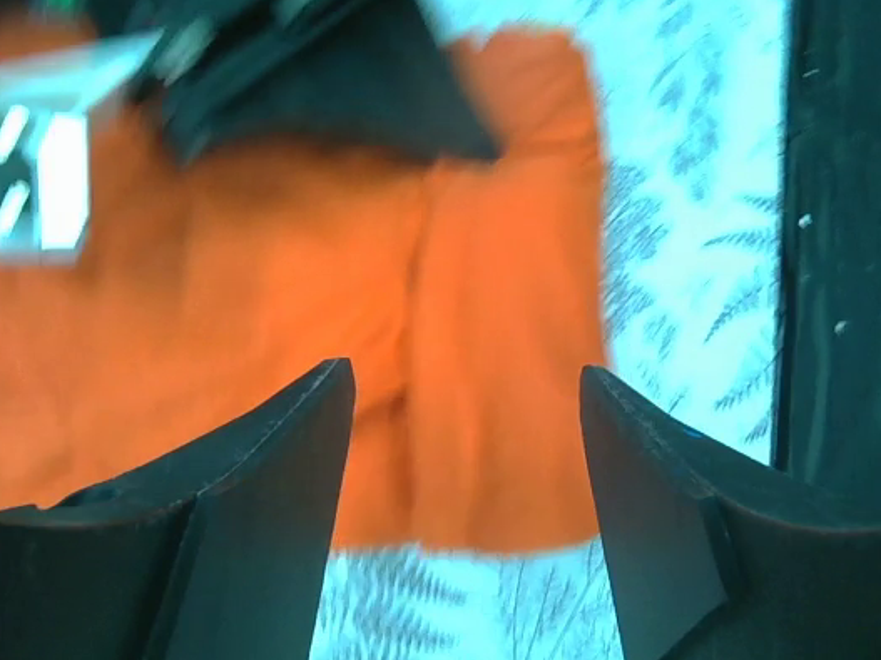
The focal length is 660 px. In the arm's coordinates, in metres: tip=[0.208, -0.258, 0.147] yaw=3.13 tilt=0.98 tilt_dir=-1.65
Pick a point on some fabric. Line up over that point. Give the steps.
Fabric: pixel (288, 254)
Going straight down, the gripper lands at: (438, 371)
Offset right in the image ≈ -0.061 m
Offset up in the image ≈ 0.046 m
Image right, in the arm's axes = (cos(yaw), sin(yaw)) = (cos(3.13), sin(3.13)) = (-1.000, 0.012)
Image up, in the arm's axes = (-sin(yaw), cos(yaw)) = (-0.012, -1.000)
Move = offset right * image right + offset up * image up = -0.061 * (-1.000, 0.012) + 0.046 * (-0.012, -1.000) = (0.060, -0.047) m
Goal = tip + move = (0.208, -0.258) + (0.060, -0.047) = (0.268, -0.305) m
Distance to move = sqrt(0.060^2 + (-0.047)^2) = 0.076 m
Lined up before the move (within 0.02 m)? 0.076 >= 0.02, so no
